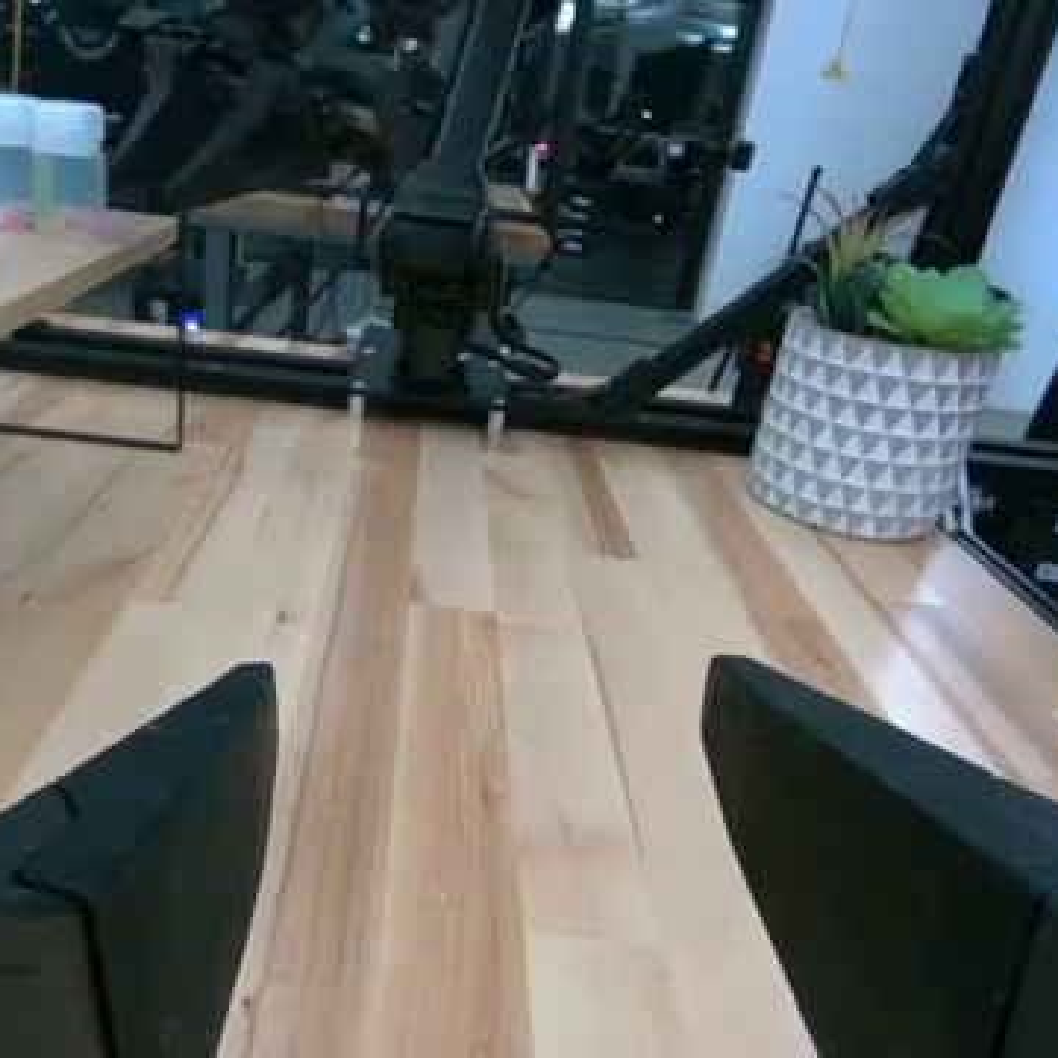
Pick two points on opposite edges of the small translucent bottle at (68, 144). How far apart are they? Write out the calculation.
Physical size ≈ 5.8 cm
Edge pixels: (67, 100), (71, 226)
Apparent size = √((71 − 67)² + (226 − 100)²) = 126 px
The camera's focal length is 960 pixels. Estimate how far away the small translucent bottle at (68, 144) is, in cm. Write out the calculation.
Depth = focal length × physical size ÷ apparent size = 960 × 5.8 ÷ 126 = 44.2 cm
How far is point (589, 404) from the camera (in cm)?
74.8
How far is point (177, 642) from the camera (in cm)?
42.1
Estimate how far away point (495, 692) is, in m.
0.41
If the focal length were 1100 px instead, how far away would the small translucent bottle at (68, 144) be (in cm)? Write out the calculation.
Depth = focal length × physical size ÷ apparent size = 1100 × 5.8 ÷ 126 = 50.6 cm
